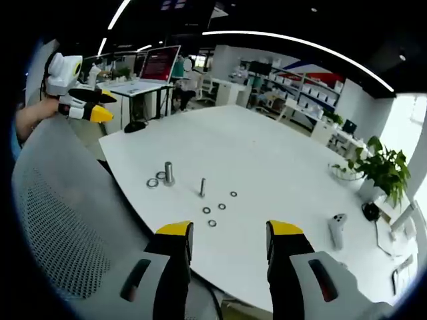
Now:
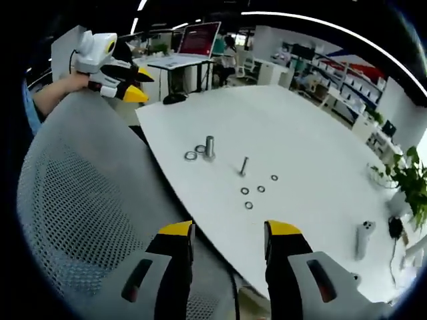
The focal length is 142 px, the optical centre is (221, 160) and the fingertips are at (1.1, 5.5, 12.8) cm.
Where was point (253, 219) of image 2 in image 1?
[219, 234]
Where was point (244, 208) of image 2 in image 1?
[208, 226]
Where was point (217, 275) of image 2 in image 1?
[196, 290]
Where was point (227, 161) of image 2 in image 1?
[186, 184]
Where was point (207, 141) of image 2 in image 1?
[165, 167]
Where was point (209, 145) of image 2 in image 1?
[168, 170]
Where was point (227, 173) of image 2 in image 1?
[187, 195]
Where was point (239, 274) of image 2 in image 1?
[219, 289]
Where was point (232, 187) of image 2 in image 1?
[193, 208]
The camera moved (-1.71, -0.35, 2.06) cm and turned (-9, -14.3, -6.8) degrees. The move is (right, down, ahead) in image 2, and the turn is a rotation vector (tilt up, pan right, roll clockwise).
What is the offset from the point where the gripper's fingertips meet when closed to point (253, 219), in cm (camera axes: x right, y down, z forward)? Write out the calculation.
Same point in image 1: (219, 234)
Lens distortion: small
Without the rotation = (219, 234) rotated by (9, 14.3, 6.8) degrees = (247, 210)
Shift in y = 210 − 219 = -9 px, too small to triangulate
Depth ≈ 27.4 cm
Right of the camera ≈ 6.7 cm
Down from the camera ≈ 12.2 cm
Offset = (right, down, depth) − fingertips = (6.7, 12.2, 27.4) − (1.1, 5.5, 12.8) = (5.6, 6.7, 14.6) cm
Would the fingertips close on that exact spot? no
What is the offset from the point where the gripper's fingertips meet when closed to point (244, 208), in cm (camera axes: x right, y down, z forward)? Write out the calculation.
Same point in image 1: (208, 226)
Lens distortion: small
Without the rotation = (208, 226) rotated by (9, 14.3, 6.8) degrees = (237, 201)
Shift in x = 237 − 244 = -7 px, too small to triangulate
Depth ≈ 29.0 cm
Right of the camera ≈ 4.9 cm
Down from the camera ≈ 10.2 cm
Offset = (right, down, depth) − fingertips = (4.9, 10.2, 29.0) − (1.1, 5.5, 12.8) = (3.8, 4.7, 16.2) cm
Would the fingertips close on that exact spot? no
